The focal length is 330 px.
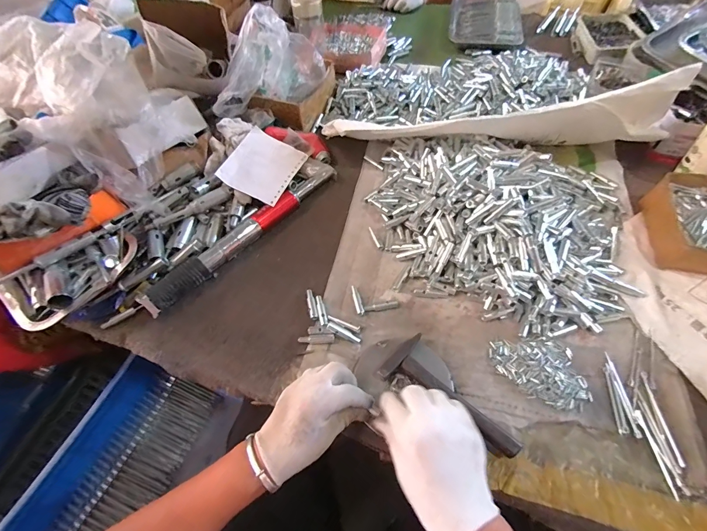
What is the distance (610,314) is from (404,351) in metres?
0.307

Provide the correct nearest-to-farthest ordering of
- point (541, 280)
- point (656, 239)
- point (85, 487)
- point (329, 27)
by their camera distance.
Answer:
point (541, 280) → point (656, 239) → point (85, 487) → point (329, 27)

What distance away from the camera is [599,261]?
528 mm

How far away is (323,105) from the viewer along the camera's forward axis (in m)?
0.758

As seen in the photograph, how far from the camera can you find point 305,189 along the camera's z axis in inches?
24.69

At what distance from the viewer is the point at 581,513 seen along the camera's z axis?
1.165 ft

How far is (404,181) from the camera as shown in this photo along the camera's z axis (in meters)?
0.594

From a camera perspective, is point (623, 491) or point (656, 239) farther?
point (656, 239)

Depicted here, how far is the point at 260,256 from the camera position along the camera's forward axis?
0.572m

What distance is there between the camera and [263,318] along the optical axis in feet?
1.649

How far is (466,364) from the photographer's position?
0.452 metres

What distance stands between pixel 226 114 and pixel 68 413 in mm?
793

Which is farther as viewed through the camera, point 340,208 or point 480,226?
point 340,208

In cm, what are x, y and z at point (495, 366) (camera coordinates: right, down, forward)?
(19.1, 13.7, 45.0)

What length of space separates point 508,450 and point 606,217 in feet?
1.436

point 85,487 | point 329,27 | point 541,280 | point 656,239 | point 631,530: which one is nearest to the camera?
point 631,530

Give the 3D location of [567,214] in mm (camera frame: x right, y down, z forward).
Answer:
(330, -78, 516)

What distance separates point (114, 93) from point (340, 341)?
49.2 cm

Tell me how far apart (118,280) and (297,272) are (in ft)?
0.949

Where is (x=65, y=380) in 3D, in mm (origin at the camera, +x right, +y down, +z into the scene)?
(-663, 265, 767)

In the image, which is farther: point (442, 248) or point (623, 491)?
point (442, 248)

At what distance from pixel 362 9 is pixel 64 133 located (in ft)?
3.131

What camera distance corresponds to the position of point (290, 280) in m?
0.541
